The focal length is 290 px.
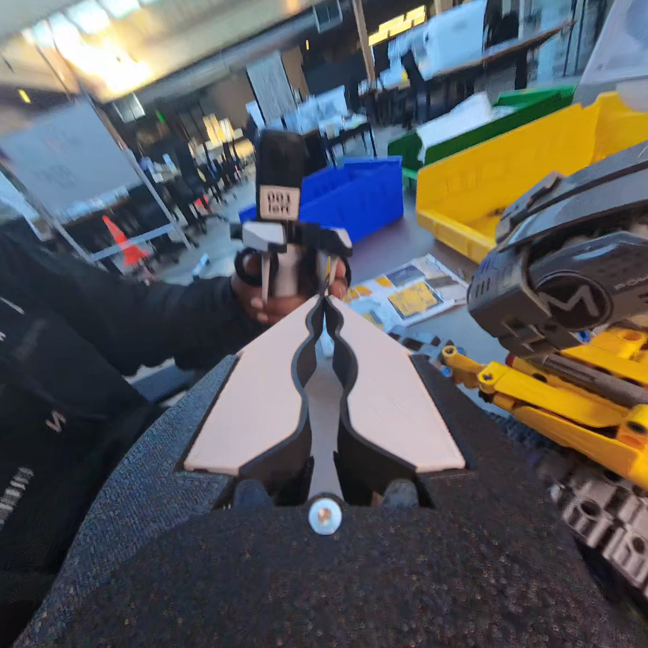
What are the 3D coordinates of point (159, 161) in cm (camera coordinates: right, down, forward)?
(-244.9, -242.6, 442.6)

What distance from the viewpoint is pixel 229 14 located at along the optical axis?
5042mm

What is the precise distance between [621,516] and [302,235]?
242 mm

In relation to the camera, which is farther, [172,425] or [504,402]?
[504,402]

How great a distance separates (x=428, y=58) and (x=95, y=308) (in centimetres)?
447.6

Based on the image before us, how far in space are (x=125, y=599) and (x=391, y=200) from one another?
59.4 centimetres

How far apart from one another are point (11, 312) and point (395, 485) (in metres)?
0.375

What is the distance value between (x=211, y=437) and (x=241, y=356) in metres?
0.030

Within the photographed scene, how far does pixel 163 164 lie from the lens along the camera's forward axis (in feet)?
14.118

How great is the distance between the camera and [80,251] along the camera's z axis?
2.758 meters

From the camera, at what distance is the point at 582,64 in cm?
397.6

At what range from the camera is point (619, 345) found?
4.32 inches

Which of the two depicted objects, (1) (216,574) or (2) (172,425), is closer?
(1) (216,574)

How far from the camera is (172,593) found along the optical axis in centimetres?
4.3

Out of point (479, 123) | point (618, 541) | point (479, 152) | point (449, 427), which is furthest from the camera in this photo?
point (479, 123)

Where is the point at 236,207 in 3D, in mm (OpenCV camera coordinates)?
(-1444, -1933, 4909)

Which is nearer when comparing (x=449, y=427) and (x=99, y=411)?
(x=449, y=427)

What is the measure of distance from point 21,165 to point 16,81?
4155mm

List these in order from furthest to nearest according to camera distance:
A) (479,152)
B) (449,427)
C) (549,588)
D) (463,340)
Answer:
(479,152) > (463,340) > (449,427) > (549,588)

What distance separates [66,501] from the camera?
0.216 metres

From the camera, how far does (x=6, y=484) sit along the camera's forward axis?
0.667 ft

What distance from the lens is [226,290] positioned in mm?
349

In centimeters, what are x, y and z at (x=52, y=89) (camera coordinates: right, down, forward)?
(-455.0, -393.9, 503.0)
